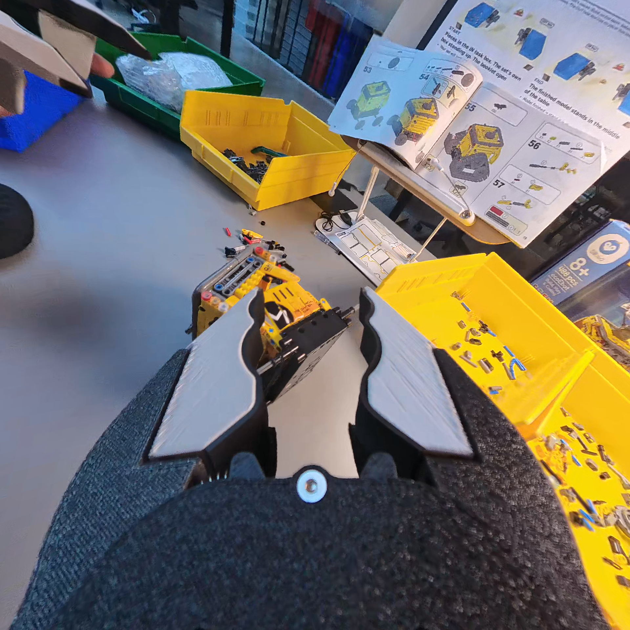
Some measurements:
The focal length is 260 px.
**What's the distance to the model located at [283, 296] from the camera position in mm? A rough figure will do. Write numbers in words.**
two hundred thirty-nine millimetres

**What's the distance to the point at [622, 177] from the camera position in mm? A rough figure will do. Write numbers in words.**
one thousand one hundred forty-five millimetres

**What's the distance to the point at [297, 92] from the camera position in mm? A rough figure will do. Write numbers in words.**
three thousand seven hundred sixty-five millimetres

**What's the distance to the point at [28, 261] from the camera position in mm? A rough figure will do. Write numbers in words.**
two hundred eighty millimetres

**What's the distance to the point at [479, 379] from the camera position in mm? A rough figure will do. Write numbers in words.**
four hundred eleven millimetres

